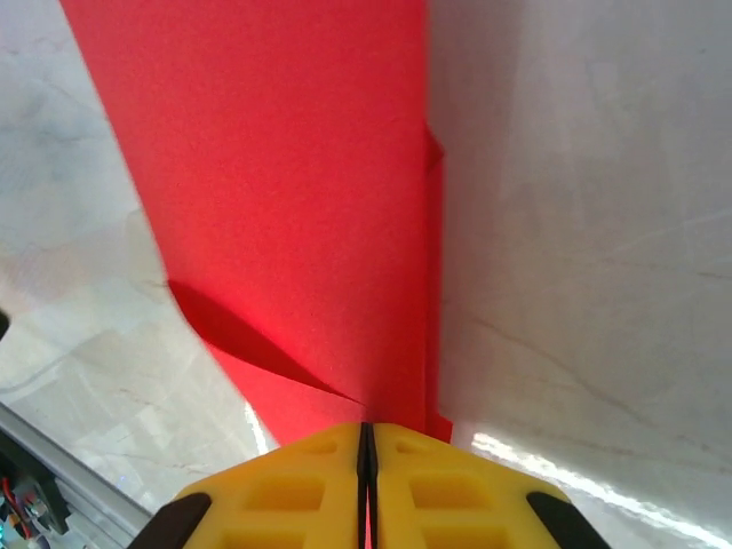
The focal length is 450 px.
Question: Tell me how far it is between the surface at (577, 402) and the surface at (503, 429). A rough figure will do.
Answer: 2 centimetres

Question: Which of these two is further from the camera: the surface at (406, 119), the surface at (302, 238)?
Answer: the surface at (302, 238)

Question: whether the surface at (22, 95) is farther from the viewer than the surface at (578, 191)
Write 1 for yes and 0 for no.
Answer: 1

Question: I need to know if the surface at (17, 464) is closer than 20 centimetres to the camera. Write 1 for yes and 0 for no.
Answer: 0

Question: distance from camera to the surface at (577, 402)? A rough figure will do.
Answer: 8 centimetres

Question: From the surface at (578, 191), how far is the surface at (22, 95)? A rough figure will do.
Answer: 16 centimetres

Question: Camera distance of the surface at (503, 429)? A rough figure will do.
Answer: 9 centimetres

